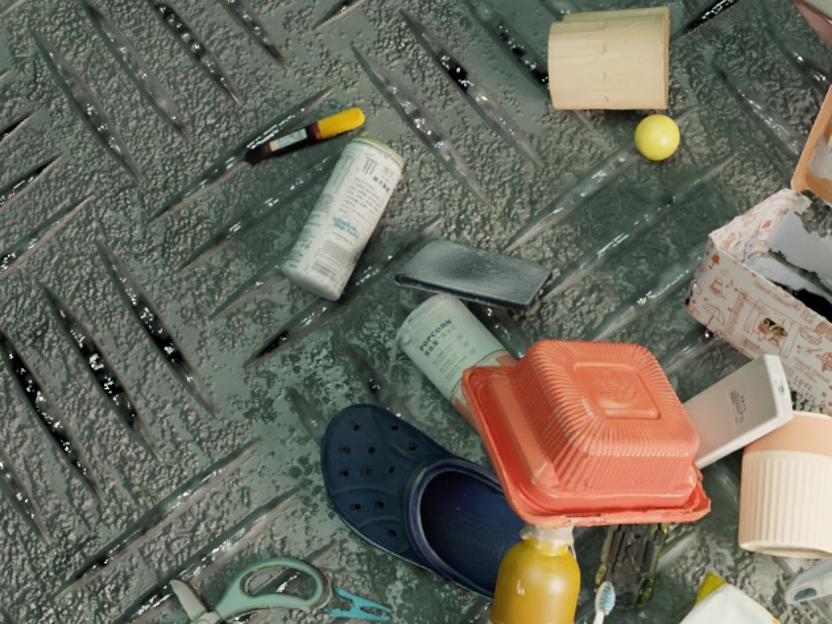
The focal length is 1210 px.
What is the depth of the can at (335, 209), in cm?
111.5
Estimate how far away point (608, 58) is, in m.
1.074
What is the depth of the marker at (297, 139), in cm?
117.1
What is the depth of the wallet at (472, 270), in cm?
106.4
